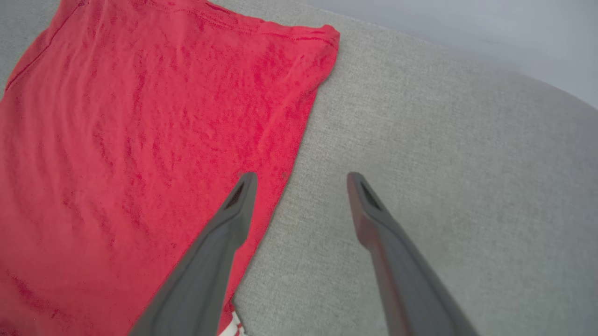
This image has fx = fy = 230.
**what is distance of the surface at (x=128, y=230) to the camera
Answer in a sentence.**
From where the picture was taken, the surface at (x=128, y=230) is about 20.6 cm away.

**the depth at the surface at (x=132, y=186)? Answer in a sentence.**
In this image, the depth of the surface at (x=132, y=186) is roughly 21.1 cm.

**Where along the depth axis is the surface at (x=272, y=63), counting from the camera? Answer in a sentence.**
From the viewpoint of this photo, the surface at (x=272, y=63) is 23.8 cm away.

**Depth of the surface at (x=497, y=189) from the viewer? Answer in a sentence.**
Seen from the camera, the surface at (x=497, y=189) lies at a depth of 21.9 cm.

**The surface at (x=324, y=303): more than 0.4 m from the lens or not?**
no

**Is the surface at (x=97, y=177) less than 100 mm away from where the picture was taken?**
no

